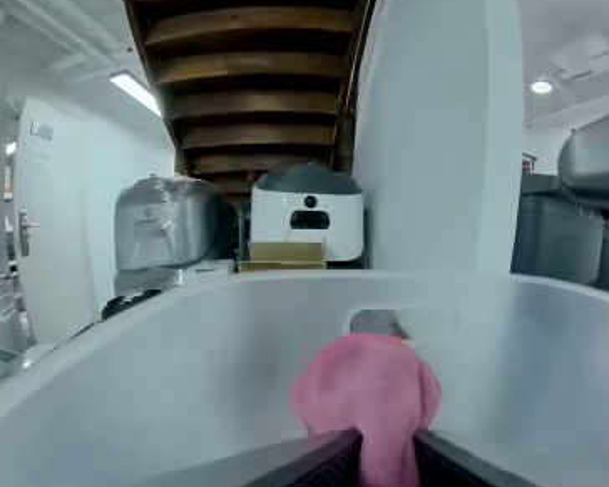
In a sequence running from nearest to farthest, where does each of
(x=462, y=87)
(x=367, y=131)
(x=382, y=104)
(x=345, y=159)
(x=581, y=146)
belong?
(x=581, y=146), (x=462, y=87), (x=382, y=104), (x=367, y=131), (x=345, y=159)

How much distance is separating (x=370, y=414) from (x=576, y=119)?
793.8cm

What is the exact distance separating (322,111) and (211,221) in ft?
3.42

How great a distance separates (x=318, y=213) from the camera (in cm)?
110.5

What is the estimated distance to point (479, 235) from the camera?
0.42 meters

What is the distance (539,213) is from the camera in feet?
1.70

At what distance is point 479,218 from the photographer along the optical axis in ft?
1.39

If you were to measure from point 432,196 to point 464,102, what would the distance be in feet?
0.84

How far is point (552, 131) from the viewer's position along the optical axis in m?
4.15

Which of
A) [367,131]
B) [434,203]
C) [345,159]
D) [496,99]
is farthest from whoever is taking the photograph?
[345,159]

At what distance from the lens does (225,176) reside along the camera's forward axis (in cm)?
234.3

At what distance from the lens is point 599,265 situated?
1.734ft

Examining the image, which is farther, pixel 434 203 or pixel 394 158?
pixel 394 158

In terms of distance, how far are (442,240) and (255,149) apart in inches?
76.06

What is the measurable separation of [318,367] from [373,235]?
50.81 inches

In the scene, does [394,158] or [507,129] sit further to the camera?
[394,158]

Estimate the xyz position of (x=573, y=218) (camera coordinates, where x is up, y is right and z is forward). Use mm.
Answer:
(136, 787, 503)

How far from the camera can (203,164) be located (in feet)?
7.34

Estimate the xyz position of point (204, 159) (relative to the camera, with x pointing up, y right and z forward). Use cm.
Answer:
(71.4, -84.9, 223.0)

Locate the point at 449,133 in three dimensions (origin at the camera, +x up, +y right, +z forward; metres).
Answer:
(0.299, 0.339, 0.565)

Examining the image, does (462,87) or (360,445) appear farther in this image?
(462,87)

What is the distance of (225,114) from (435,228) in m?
1.74

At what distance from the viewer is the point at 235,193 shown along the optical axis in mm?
2392
